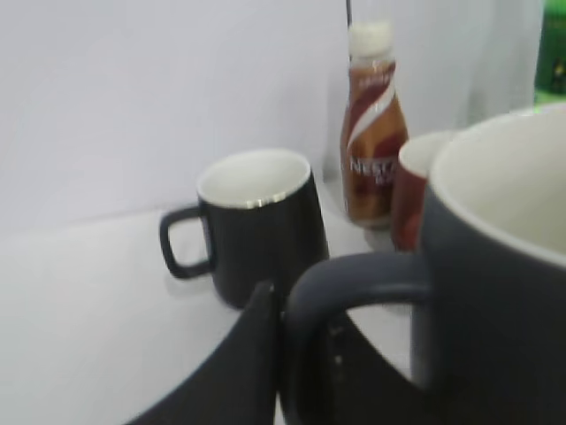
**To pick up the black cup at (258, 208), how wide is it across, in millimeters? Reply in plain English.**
Side to side, the width of the black cup at (258, 208) is about 111 mm.

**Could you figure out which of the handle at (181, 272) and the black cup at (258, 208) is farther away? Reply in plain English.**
Comparing the handle at (181, 272) with the black cup at (258, 208), the object at greater depth is the handle.

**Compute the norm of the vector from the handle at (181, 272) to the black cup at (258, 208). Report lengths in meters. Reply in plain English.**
Straight-line distance, the handle at (181, 272) to the black cup at (258, 208): 0.084 m.

